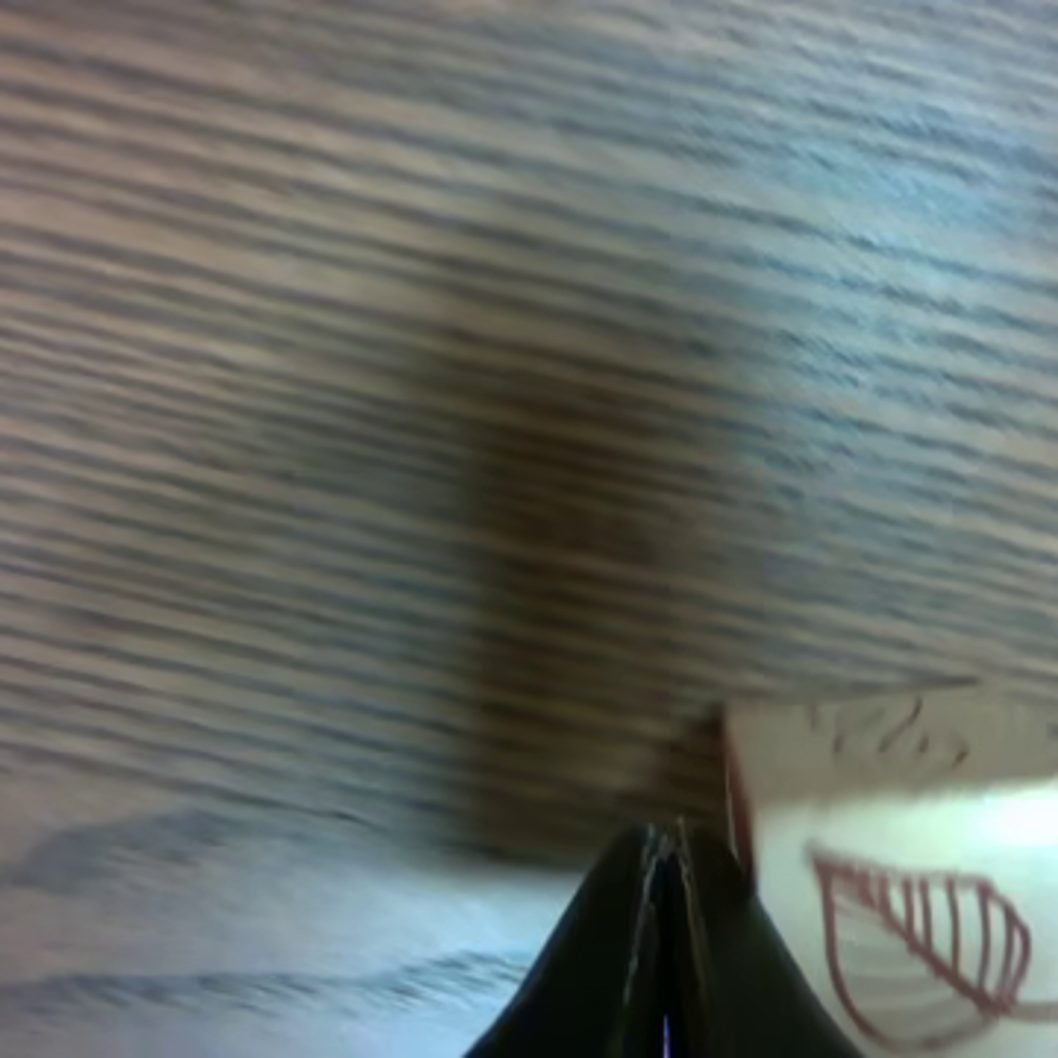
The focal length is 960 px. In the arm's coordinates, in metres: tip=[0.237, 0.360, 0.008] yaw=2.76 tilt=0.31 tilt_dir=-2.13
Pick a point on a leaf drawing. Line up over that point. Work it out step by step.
Leaf drawing: at (927, 936)
Going straight down, the gripper lands at: (653, 812)
Offset right in the picture ≈ 0.024 m
Offset up in the picture ≈ 0.000 m
Picture right, in the arm's axes = (cos(yaw), sin(yaw)) = (cos(2.76), sin(2.76)) = (-0.928, 0.372)
Picture up, in the arm's axes = (-sin(yaw), cos(yaw)) = (-0.372, -0.928)
Move = offset right * picture right + offset up * picture up = 0.024 * (-0.928, 0.372) + 0.000 * (-0.372, -0.928) = (-0.022, 0.009) m
Target = tip + move = (0.237, 0.360) + (-0.022, 0.009) = (0.215, 0.369) m
Distance to move = sqrt((-0.022)^2 + 0.009^2) = 0.024 m
Lined up before moving (within 0.02 m)? 0.024 >= 0.02, so no
